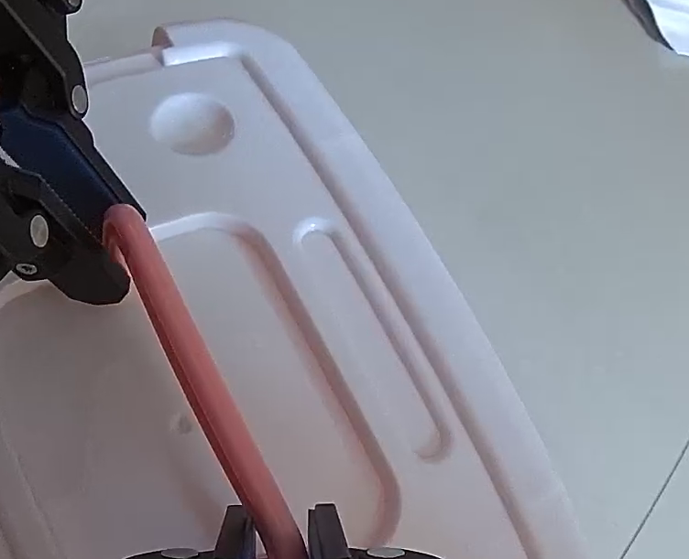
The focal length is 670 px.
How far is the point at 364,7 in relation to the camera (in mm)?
515

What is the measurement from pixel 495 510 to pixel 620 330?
1.066 ft

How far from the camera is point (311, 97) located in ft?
0.73

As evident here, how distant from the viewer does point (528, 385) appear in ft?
1.33

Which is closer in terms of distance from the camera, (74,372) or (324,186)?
(74,372)

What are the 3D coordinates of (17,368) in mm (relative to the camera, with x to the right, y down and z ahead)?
(-80, 21, 154)

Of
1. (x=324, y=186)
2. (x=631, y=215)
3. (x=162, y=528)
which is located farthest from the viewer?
(x=631, y=215)

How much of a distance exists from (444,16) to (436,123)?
12.7 cm

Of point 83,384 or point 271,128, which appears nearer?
point 83,384

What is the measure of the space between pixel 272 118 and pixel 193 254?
0.181 feet

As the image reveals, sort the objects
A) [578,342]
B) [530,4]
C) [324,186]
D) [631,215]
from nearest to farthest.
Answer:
1. [324,186]
2. [578,342]
3. [631,215]
4. [530,4]

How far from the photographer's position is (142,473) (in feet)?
0.49

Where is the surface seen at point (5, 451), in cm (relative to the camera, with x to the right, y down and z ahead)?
(-7.9, 3.9, 14.2)

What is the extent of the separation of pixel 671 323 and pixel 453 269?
0.590 ft

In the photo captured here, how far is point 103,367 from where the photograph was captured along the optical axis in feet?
0.53

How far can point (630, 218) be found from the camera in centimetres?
49.6

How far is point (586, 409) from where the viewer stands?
0.41 metres

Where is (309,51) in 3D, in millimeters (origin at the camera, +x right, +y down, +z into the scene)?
(-23, -165, 476)

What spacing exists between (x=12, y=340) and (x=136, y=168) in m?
0.07

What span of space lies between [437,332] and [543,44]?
1.536ft

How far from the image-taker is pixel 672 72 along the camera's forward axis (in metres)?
0.61

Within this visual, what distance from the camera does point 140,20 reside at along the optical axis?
45.0 centimetres

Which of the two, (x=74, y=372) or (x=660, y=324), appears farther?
(x=660, y=324)
